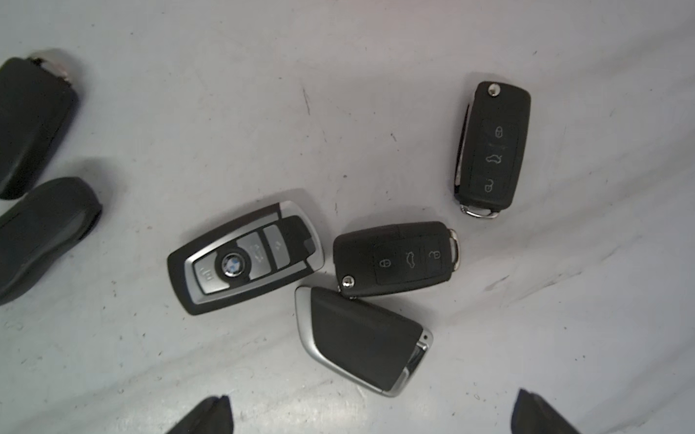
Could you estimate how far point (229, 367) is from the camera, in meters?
0.186 meters.
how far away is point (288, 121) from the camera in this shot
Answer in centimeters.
19.1 centimeters.
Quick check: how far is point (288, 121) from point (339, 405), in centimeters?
15.4 centimeters.
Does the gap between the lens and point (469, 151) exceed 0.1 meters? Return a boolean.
True
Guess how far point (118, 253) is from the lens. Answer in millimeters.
187 millimeters.
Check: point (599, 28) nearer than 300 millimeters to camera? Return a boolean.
True
